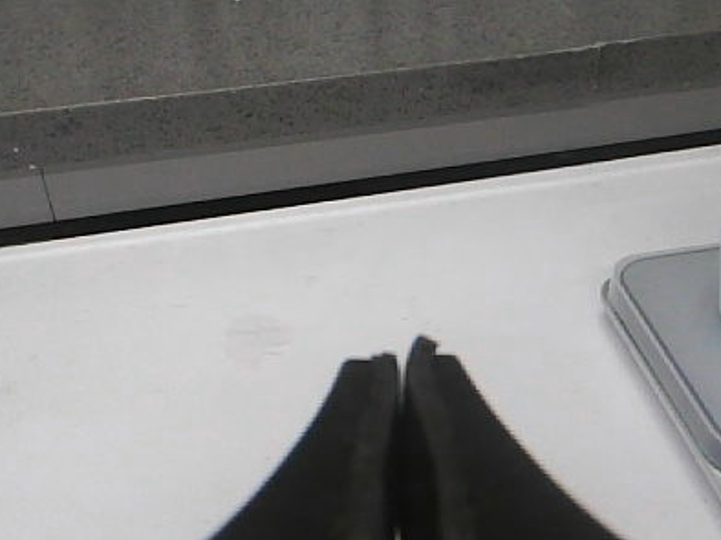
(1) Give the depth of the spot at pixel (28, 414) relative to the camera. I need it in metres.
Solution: 0.481 metres
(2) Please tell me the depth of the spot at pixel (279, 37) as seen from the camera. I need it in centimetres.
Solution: 62.3 centimetres
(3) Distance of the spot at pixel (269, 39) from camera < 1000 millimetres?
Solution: yes
